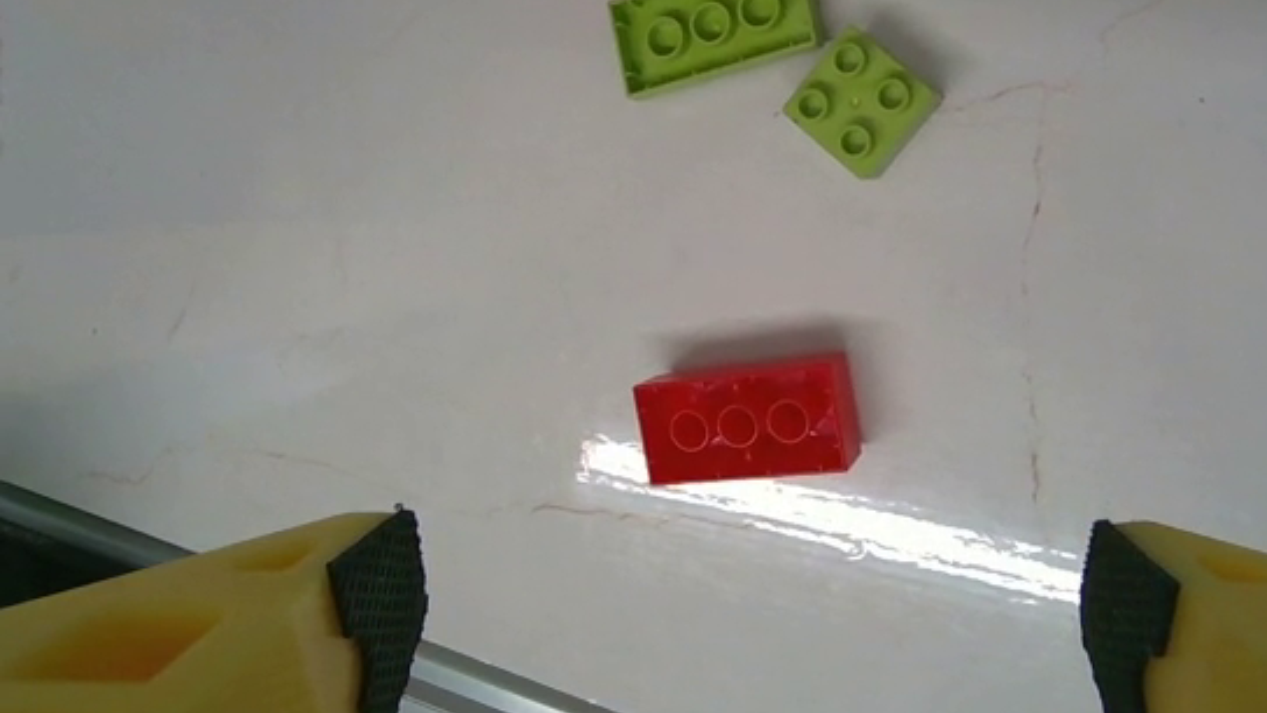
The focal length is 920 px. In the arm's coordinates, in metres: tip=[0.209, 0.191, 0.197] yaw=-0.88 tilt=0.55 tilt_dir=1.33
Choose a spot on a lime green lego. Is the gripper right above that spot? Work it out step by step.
Lime green lego: pixel (862, 103)
Going straight down, the gripper lands at: (969, 327)
Offset right in the image ≈ -0.027 m
Offset up in the image ≈ 0.064 m
Image right, in the arm's axes = (cos(yaw), sin(yaw)) = (cos(-0.88), sin(-0.88)) = (0.637, -0.771)
Image up, in the arm's axes = (-sin(yaw), cos(yaw)) = (0.771, 0.637)
Move = offset right × image right + offset up × image up = -0.027 × (0.637, -0.771) + 0.064 × (0.771, 0.637) = (0.032, 0.062) m
New position = tip + move = (0.209, 0.191) + (0.032, 0.062) = (0.241, 0.253) m
Length of the move = √(0.032² + 0.062²) = 0.070 m
Lined up (within 0.02 m)? 0.070 ≥ 0.02, so no
